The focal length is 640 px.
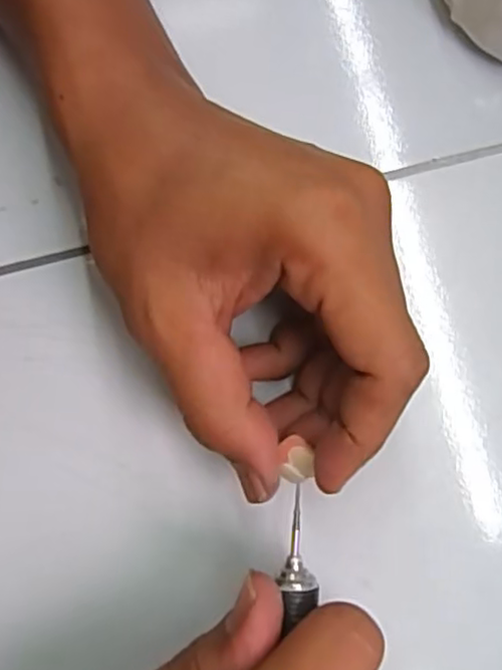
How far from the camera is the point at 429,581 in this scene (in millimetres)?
227

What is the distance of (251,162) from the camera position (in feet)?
0.612

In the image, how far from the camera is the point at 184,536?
243 millimetres

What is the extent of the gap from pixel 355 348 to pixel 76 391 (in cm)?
12.2

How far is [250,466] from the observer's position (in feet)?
0.678

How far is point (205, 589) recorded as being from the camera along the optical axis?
0.782ft

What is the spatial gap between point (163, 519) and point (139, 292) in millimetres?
91

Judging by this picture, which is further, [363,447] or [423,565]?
[423,565]

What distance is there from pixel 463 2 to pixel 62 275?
0.633 feet

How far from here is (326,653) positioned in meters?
0.179

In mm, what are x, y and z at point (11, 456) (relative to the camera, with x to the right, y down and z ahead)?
(-84, 42, 258)

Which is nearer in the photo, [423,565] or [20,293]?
[423,565]

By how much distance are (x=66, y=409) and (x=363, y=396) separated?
0.405 feet

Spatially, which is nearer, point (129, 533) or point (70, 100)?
point (70, 100)

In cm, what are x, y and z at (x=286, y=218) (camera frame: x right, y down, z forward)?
(1.1, -3.3, 17.3)

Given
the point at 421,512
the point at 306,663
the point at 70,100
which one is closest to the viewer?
the point at 306,663

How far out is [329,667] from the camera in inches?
6.96

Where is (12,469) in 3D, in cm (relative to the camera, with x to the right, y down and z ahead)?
(-8.3, 4.6, 25.7)

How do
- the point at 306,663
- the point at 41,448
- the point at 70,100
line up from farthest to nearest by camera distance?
the point at 41,448, the point at 70,100, the point at 306,663

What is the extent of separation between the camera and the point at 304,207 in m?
0.173

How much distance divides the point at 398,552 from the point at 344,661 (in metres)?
0.060

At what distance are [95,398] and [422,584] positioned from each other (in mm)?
135

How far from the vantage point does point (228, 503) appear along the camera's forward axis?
24.1cm
